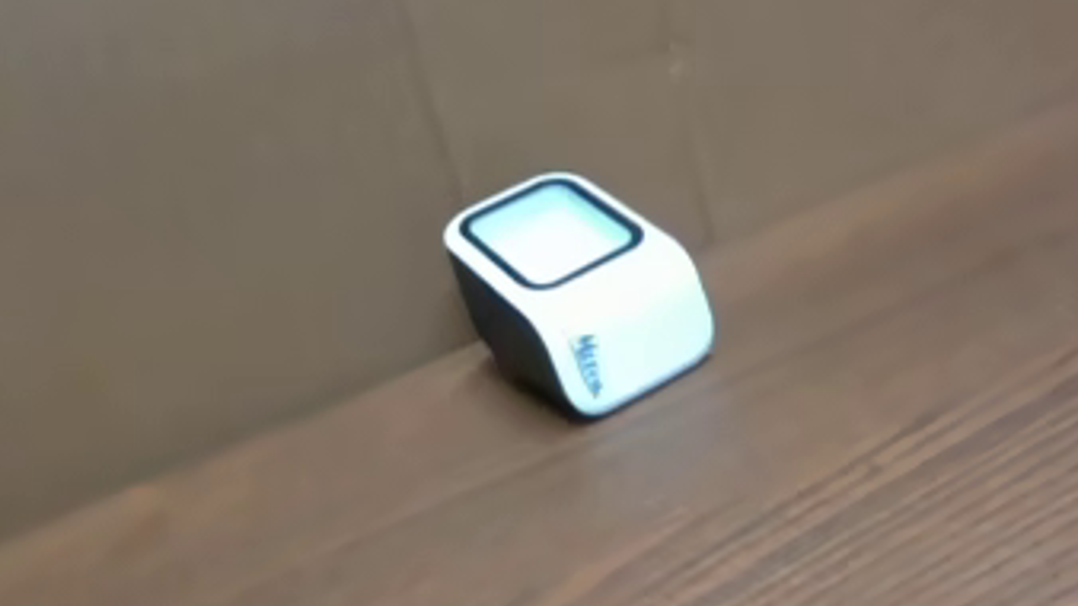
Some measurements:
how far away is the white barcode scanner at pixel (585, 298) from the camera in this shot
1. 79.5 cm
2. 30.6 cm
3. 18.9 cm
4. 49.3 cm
4.
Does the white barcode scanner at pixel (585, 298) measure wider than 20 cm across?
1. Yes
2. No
2.
